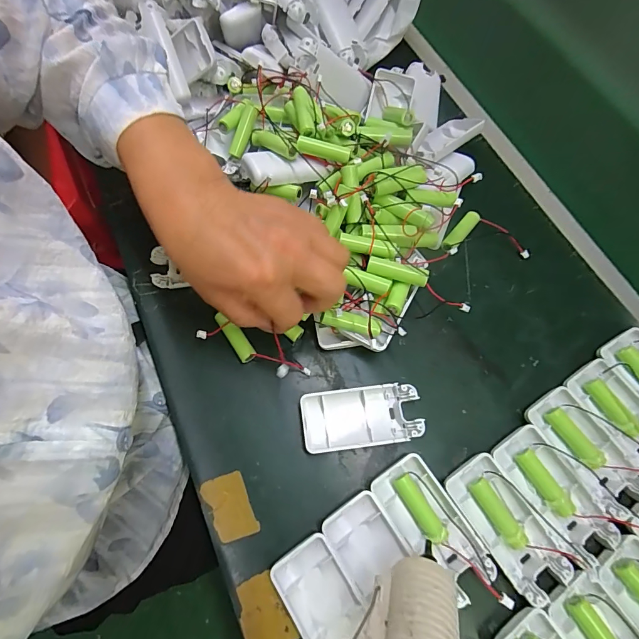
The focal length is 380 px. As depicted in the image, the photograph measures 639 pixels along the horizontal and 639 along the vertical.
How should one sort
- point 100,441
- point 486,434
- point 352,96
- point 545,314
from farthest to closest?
point 352,96 > point 545,314 > point 486,434 > point 100,441

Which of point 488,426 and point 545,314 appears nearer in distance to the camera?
point 488,426

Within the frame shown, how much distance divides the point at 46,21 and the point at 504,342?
41.9 cm

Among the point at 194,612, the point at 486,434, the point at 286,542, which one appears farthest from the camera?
the point at 194,612

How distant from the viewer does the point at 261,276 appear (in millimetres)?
235

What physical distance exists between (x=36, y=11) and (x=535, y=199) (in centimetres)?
45.1

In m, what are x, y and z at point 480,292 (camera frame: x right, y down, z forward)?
(0.152, -0.026, 0.367)

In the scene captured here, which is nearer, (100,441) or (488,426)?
(100,441)

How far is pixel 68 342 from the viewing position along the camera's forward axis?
0.209 metres

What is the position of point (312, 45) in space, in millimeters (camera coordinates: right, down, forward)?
(-7, -264, 355)

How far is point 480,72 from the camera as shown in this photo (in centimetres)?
60.6

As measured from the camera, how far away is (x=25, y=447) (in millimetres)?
189

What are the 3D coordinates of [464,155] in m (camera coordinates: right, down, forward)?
(0.147, -0.168, 0.390)

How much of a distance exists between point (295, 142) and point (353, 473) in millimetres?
287

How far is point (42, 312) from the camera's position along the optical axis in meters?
0.197

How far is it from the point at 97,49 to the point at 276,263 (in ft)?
0.595

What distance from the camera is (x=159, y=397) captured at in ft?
1.150

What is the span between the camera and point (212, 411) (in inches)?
12.37

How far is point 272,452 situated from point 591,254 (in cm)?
36.2

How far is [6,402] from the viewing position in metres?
0.183

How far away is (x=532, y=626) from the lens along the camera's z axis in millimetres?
273

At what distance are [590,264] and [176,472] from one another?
448 millimetres

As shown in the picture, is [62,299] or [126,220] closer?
[62,299]
